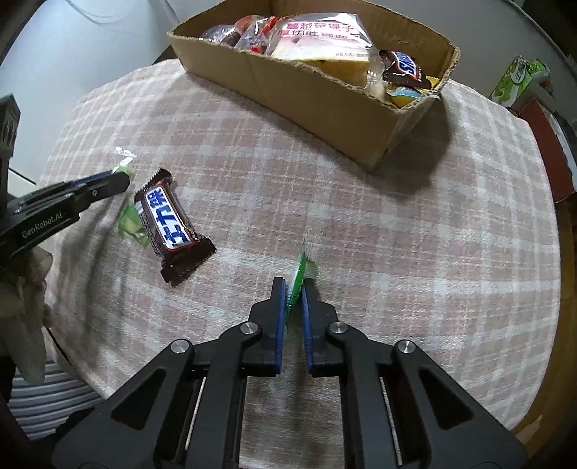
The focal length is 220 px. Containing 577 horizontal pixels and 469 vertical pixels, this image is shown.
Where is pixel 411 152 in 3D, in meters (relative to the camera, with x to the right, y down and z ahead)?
(0.095, -0.059, 0.148)

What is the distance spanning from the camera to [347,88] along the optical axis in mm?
90

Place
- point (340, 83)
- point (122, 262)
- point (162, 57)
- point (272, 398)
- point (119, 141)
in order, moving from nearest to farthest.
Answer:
point (340, 83) < point (272, 398) < point (122, 262) < point (119, 141) < point (162, 57)

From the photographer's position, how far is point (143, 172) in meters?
0.164

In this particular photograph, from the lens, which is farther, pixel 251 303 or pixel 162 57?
pixel 162 57

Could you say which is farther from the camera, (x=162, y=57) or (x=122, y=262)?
(x=162, y=57)

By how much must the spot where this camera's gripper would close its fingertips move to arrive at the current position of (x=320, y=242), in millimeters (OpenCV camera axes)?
(18, -27, 7)

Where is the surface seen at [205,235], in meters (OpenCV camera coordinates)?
(-0.057, 0.005, 0.144)

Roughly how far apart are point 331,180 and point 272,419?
168 millimetres

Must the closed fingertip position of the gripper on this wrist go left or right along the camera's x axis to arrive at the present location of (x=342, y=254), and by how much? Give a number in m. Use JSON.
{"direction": "right", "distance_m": 0.031}

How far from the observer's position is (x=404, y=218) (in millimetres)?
136

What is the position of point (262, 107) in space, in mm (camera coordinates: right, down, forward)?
(-23, -103, 169)

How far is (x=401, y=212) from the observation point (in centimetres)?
13.7

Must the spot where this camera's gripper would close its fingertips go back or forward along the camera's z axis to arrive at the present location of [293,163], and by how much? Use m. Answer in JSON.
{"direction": "forward", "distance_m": 0.023}

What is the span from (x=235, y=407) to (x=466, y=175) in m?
0.211

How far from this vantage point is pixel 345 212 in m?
0.140

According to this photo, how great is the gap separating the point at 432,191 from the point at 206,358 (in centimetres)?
17.0

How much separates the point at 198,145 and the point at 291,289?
135 millimetres

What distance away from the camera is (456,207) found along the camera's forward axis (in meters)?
0.134

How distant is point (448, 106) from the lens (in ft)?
0.519

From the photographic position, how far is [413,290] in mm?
123

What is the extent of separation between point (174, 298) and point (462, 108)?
0.320 metres

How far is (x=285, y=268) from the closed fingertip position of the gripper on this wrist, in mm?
13

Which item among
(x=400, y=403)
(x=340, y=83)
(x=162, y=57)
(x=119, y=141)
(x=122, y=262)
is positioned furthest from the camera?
(x=162, y=57)

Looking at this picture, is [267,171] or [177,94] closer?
[267,171]

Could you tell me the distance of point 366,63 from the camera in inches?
4.95
